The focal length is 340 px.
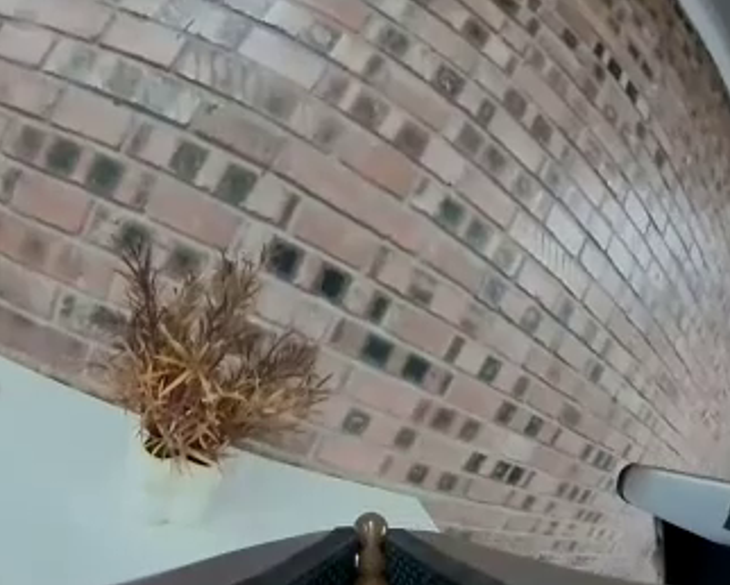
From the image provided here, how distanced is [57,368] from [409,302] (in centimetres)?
52.3

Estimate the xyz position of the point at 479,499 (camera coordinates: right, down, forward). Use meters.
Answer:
(0.257, 0.444, 0.633)

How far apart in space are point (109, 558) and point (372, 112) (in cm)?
59.4

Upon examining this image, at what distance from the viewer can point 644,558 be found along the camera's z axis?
1.115 metres

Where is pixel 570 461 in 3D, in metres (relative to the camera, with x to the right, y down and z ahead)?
(0.527, 0.405, 0.715)

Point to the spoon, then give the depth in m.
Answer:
[370,565], 0.083 m

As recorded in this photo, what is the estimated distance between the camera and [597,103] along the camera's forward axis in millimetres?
611

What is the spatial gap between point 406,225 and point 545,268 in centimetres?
29.1

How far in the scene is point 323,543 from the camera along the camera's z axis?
81mm

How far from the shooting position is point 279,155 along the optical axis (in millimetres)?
446

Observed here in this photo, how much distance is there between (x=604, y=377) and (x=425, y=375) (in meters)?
0.506

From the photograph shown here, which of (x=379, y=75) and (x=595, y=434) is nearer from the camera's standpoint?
(x=379, y=75)

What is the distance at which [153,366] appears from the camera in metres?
0.231

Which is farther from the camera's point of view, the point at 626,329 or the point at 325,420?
the point at 626,329

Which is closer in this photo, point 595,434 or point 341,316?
point 341,316

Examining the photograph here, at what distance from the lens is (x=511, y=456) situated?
642mm

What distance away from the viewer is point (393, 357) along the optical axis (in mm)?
527

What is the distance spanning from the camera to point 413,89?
0.493 metres
